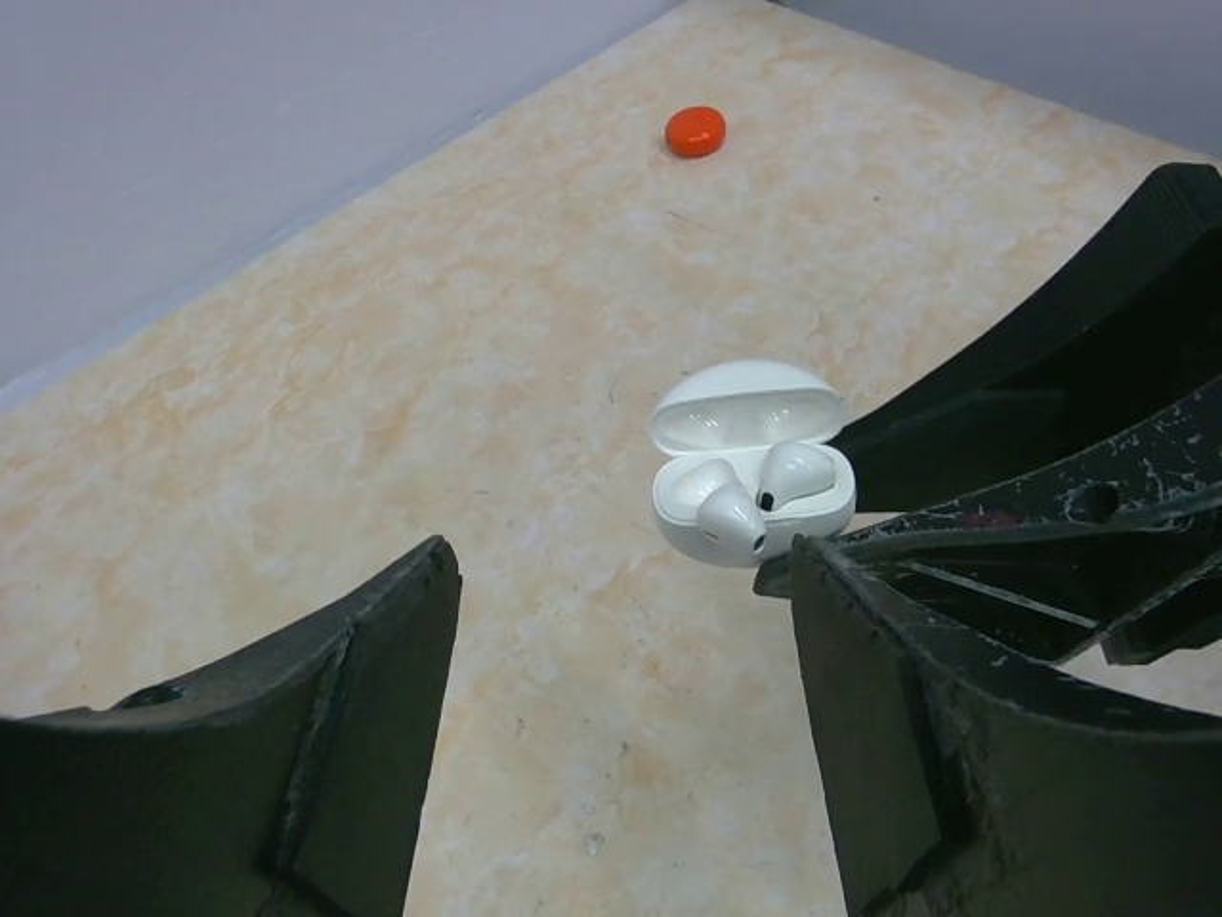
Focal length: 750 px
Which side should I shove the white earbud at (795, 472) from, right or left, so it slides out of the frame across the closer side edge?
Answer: left
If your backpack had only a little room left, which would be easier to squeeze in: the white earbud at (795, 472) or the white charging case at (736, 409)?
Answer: the white earbud
